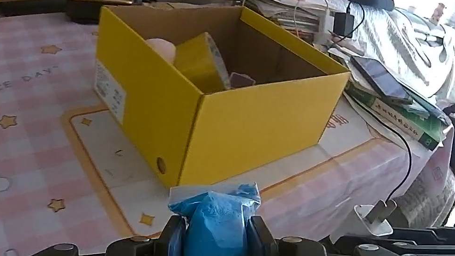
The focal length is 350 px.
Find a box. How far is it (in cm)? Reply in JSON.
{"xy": [194, 137], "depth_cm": 29.5}
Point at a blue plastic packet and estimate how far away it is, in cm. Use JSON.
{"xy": [215, 247], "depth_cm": 12.9}
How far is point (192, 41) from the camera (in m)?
0.418
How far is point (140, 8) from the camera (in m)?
0.416
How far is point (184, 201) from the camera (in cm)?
15.0
